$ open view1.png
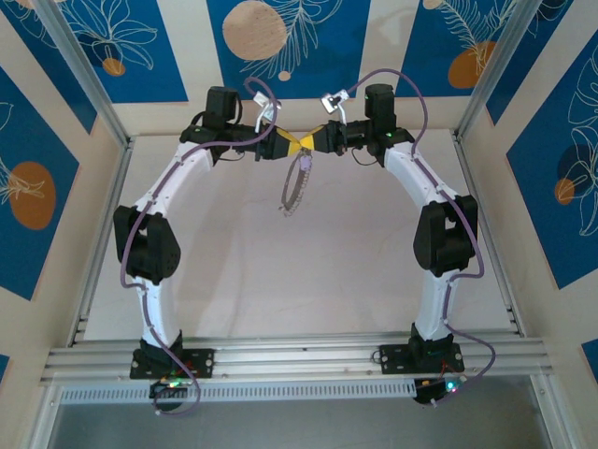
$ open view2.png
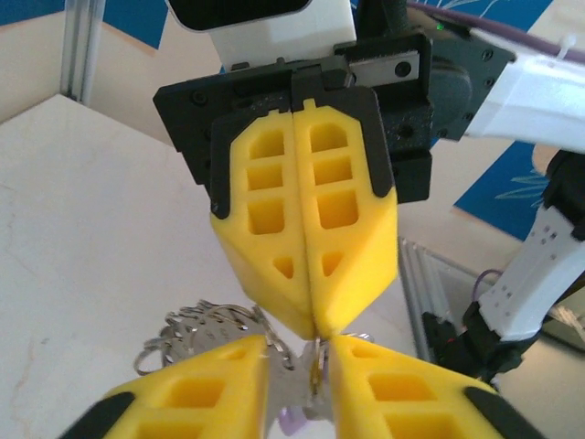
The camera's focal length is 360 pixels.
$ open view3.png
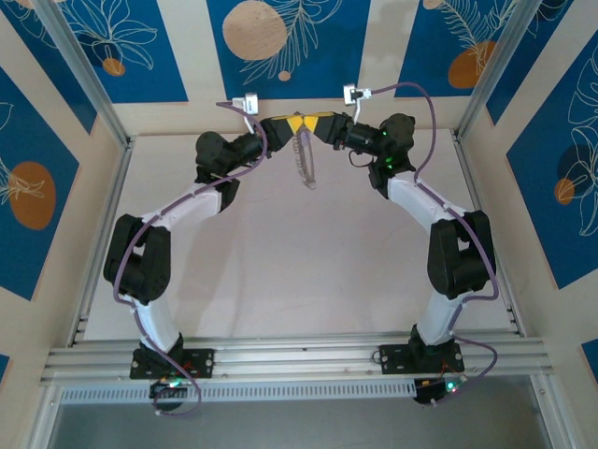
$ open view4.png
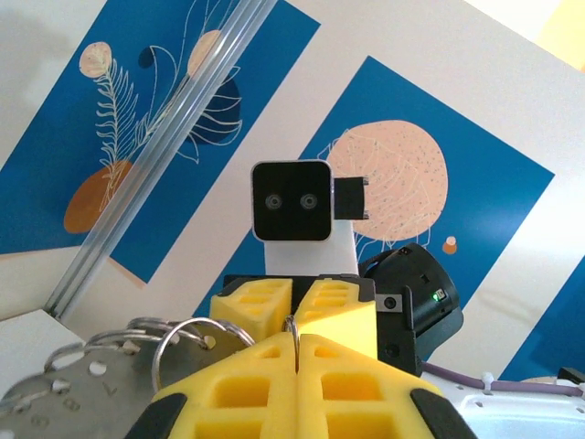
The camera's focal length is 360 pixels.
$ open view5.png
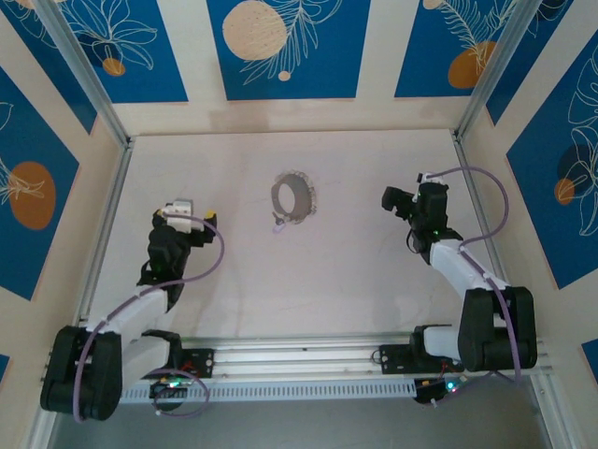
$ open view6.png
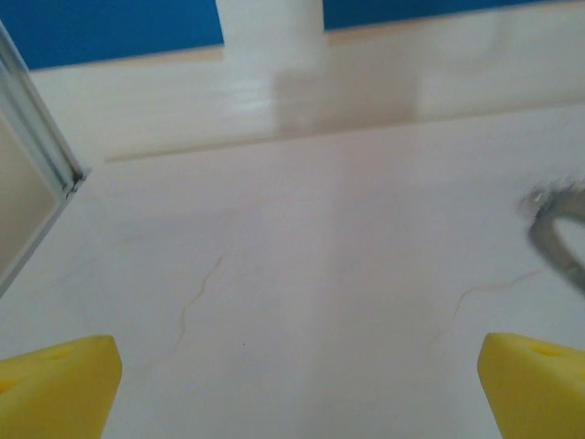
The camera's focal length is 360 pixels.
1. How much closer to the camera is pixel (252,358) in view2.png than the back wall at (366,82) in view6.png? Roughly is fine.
40 cm
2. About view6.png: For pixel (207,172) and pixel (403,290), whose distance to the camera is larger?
Pixel (207,172)
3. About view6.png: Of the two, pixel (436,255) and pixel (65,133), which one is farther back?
Pixel (65,133)
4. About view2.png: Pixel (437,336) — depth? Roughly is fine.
Roughly 61 cm
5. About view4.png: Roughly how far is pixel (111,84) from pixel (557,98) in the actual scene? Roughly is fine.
Roughly 77 cm
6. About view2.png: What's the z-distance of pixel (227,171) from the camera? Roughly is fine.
Roughly 10 cm
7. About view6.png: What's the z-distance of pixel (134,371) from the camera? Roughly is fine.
Roughly 26 cm
